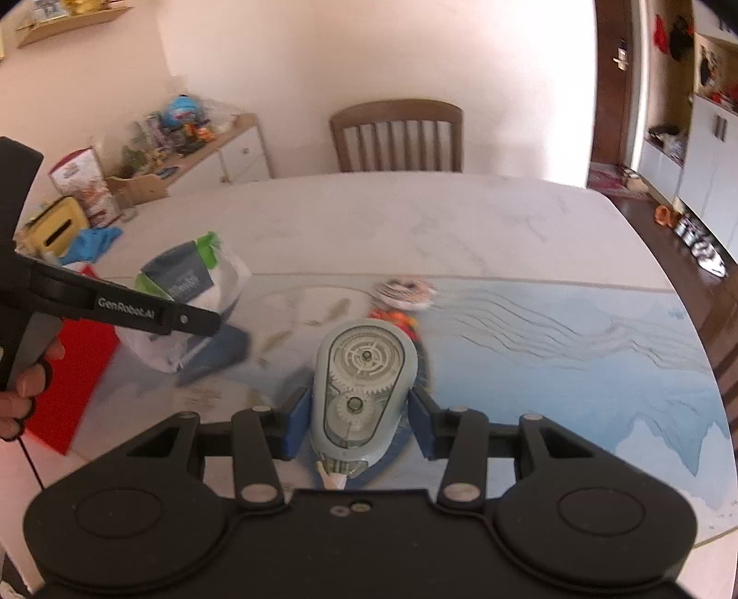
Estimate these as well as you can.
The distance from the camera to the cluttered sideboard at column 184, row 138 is 0.982 m.
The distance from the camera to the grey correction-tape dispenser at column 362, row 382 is 0.144 m.
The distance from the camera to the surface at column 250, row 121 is 1.124 m.
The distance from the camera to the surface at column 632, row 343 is 0.258 m.
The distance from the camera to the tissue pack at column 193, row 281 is 0.224 m.
